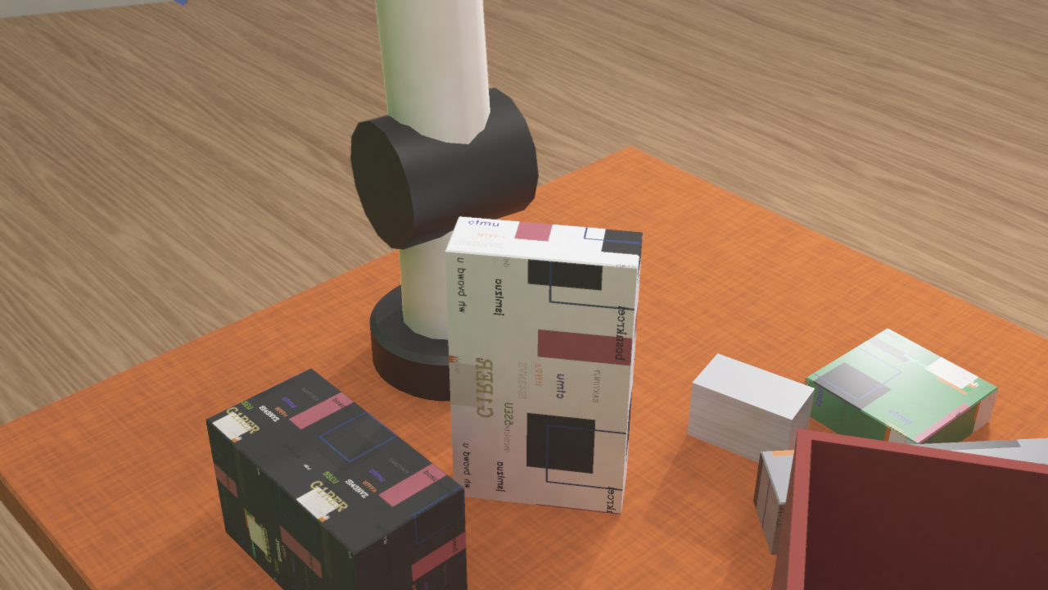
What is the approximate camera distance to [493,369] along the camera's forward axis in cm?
64.9

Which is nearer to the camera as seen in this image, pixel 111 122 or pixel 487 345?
pixel 487 345

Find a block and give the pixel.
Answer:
(747,408)

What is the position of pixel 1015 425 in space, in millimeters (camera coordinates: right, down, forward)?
(302, 80, 758)

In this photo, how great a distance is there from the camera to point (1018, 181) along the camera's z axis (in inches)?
112.94

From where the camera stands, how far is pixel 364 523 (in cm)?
57.1

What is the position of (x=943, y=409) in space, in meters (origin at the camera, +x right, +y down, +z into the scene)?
(0.247, 0.067, 0.729)

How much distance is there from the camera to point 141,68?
338.6 centimetres

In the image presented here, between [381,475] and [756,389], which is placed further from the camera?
[756,389]

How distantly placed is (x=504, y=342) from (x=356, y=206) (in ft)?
7.100

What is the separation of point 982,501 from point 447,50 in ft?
1.168

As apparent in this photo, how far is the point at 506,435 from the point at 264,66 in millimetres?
2903

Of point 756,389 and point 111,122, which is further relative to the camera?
point 111,122

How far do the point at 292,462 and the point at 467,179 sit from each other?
0.641 ft

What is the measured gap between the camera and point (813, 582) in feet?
2.002

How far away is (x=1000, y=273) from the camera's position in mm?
2540

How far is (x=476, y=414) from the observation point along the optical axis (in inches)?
26.29

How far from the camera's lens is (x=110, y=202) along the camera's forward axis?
2767 millimetres
